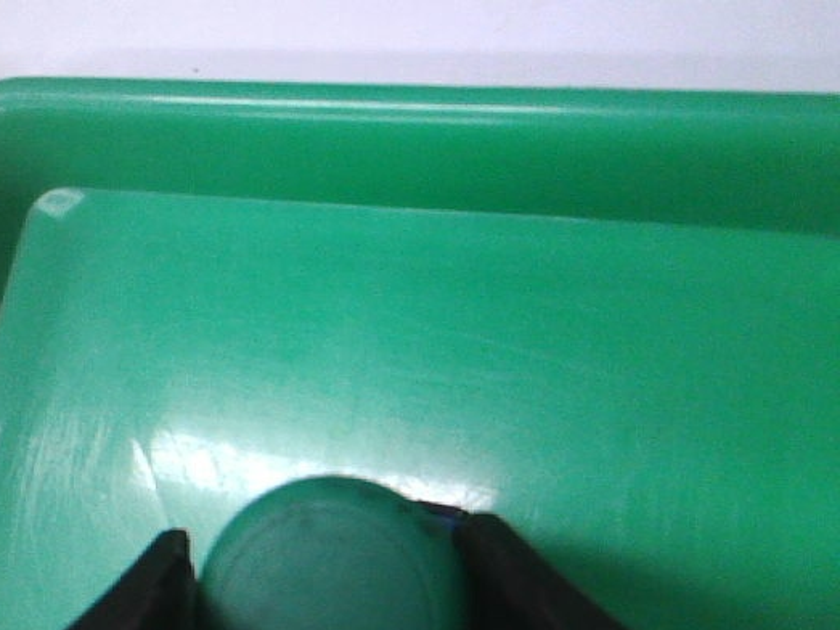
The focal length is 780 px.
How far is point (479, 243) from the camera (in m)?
0.188
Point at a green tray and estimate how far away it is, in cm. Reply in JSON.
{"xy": [599, 360], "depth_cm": 17.6}
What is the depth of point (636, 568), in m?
0.165
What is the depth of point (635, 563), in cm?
16.5
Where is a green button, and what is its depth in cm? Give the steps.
Pixel: (331, 619)
Edge pixels: (199, 620), (466, 620)
Size in the image = 466 - 199 = 267 px
True size ≈ 3.3 cm
Distance from the camera = focal length × true size / size in the image = 780 × 3.3 / 267 = 9.6 cm
